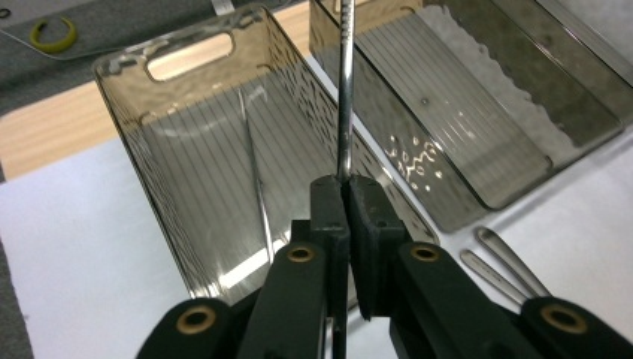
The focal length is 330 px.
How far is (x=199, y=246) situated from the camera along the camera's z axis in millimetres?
278

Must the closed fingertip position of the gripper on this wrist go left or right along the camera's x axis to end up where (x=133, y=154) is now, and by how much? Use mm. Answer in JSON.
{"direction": "left", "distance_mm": 137}

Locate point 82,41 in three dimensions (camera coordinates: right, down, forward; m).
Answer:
(-0.844, -0.501, 1.160)

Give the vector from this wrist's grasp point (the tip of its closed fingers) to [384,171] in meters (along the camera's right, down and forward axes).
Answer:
(0.040, -0.014, 0.122)

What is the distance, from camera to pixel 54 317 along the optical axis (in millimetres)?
249

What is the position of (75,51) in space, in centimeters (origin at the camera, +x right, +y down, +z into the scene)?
(-85.6, -45.5, 114.0)

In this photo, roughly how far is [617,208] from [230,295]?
0.378 m

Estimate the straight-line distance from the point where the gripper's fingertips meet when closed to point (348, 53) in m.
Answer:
0.053

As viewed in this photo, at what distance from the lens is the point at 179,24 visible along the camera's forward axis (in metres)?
1.218

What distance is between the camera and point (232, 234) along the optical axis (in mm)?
284

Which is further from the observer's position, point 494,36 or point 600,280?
point 494,36

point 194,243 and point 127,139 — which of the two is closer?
point 127,139

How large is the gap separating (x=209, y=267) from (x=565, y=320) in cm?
25.8

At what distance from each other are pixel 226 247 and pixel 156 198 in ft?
0.250

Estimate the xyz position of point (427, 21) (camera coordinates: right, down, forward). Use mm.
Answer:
(136, -193, 394)

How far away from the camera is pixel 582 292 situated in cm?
28.5

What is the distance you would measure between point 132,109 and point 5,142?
0.462 feet

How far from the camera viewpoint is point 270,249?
28.1cm

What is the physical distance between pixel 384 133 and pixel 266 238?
14.5 centimetres

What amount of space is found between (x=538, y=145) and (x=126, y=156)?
1.362 feet

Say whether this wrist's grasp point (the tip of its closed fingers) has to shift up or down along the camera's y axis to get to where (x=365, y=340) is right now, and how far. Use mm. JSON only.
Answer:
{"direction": "down", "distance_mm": 121}

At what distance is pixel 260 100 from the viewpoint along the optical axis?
0.340 m

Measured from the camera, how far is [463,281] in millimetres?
61

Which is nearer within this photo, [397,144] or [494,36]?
[397,144]

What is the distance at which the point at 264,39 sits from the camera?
12.67 inches

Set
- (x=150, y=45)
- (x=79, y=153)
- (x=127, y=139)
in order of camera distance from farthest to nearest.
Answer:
1. (x=79, y=153)
2. (x=150, y=45)
3. (x=127, y=139)

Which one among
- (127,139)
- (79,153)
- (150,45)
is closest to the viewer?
(127,139)
